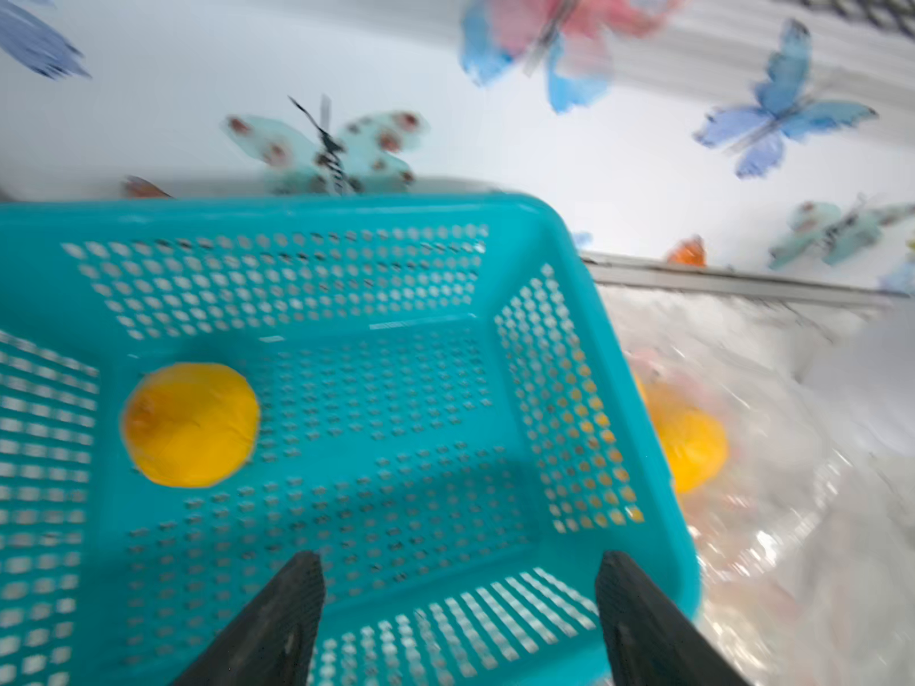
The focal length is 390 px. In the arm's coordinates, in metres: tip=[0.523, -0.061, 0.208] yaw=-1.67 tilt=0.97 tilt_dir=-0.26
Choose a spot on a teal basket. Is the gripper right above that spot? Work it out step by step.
Teal basket: pixel (456, 458)
Where the gripper would land: (389, 564)
Offset right in the picture ≈ 0.046 m
Offset up in the picture ≈ 0.068 m
Picture right, in the arm's axes = (cos(yaw), sin(yaw)) = (cos(-1.67), sin(-1.67)) = (-0.099, -0.995)
Picture up, in the arm's axes = (-sin(yaw), cos(yaw)) = (0.995, -0.099)
Move = offset right · picture right + offset up · picture up = 0.046 · (-0.099, -0.995) + 0.068 · (0.995, -0.099) = (0.063, -0.053) m
New position = tip + move = (0.523, -0.061) + (0.063, -0.053) = (0.586, -0.114) m
Length of the move = √(0.063² + (-0.053)²) = 0.082 m
Lined up (within 0.02 m)? 0.082 ≥ 0.02, so no
